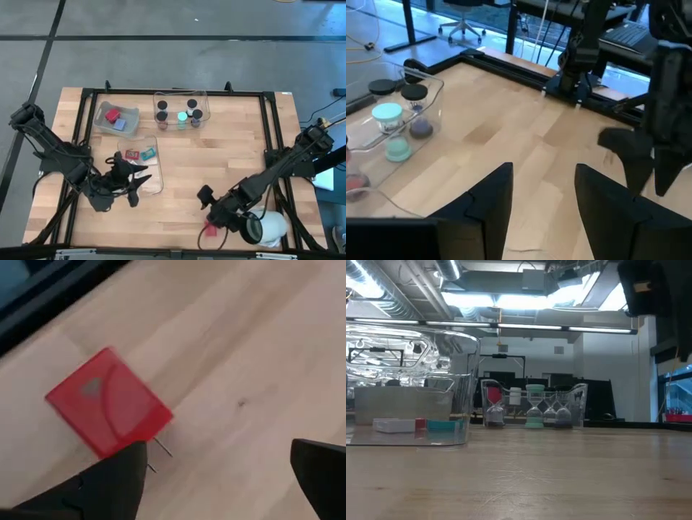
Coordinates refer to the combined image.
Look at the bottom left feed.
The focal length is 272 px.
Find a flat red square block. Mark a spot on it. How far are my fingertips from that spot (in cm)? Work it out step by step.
Where the fingertips would meet: at (223, 452), depth ≈ 10.9 cm
Flat red square block: at (108, 403), depth ≈ 14.9 cm
Ahead = object depth - fingertip depth = 14.9 - 10.9 = 4.0 cm
Right of the fingertips ≈ -5.9 cm
Down from the fingertips ≈ -2.0 cm
Total distance = √(ahead² + right² + down²) = √(4.0² + (-5.9)² + (-2.0)²) = 7.4 cm
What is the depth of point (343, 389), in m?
0.203
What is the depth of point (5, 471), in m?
0.160
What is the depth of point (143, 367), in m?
0.181
